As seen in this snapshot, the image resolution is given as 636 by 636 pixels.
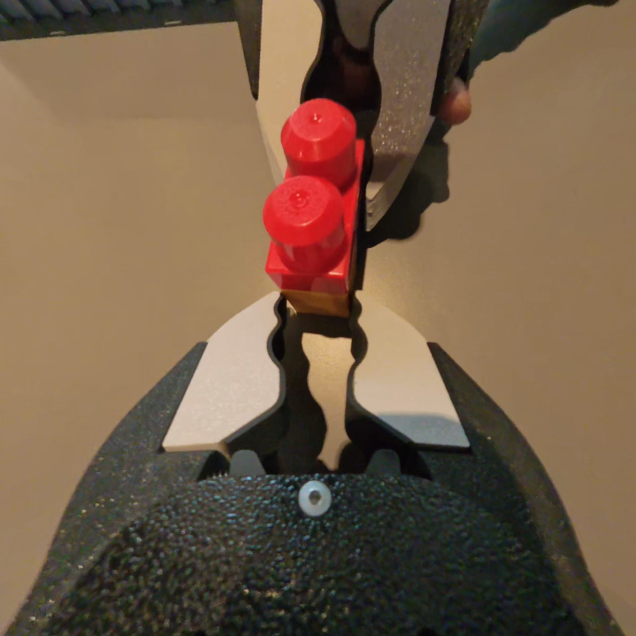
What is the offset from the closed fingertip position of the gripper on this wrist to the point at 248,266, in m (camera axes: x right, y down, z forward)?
(-0.043, -0.021, 0.025)

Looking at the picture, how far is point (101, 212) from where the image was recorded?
19.3 centimetres

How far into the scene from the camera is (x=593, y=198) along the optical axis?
149mm

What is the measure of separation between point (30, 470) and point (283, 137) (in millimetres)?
220

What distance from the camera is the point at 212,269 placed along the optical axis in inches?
6.69

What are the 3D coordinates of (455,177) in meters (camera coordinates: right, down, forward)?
(0.085, -0.086, 0.164)

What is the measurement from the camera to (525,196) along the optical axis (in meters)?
0.155

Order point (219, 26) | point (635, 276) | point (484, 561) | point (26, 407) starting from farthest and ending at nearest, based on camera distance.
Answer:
point (219, 26), point (26, 407), point (635, 276), point (484, 561)

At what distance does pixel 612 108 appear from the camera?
16.1cm

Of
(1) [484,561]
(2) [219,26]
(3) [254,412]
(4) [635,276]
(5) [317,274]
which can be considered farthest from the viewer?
(2) [219,26]

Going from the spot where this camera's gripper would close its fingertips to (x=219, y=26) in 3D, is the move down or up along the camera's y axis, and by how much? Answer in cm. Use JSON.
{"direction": "up", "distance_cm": 23.8}

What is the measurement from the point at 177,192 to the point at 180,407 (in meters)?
0.176

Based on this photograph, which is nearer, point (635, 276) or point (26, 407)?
point (635, 276)

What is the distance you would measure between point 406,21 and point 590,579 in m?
0.166

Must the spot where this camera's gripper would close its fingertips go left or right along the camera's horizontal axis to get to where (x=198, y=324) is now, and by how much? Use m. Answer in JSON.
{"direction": "left", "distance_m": 0.071}

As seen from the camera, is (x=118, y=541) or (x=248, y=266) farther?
(x=248, y=266)

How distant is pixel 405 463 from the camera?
0.064m

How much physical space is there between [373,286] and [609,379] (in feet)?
0.391

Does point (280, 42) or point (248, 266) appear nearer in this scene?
point (280, 42)

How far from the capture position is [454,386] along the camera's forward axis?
0.076m

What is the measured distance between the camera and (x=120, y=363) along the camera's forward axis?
0.529ft

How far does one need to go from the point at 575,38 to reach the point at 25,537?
1.468ft

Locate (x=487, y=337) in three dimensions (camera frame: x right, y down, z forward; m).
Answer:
(0.088, 0.010, 0.138)

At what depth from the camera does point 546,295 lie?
0.139 metres

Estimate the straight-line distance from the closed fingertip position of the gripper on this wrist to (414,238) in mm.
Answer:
69

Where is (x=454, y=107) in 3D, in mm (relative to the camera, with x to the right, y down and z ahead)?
(65, -100, 126)

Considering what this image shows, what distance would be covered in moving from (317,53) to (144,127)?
17.2 centimetres
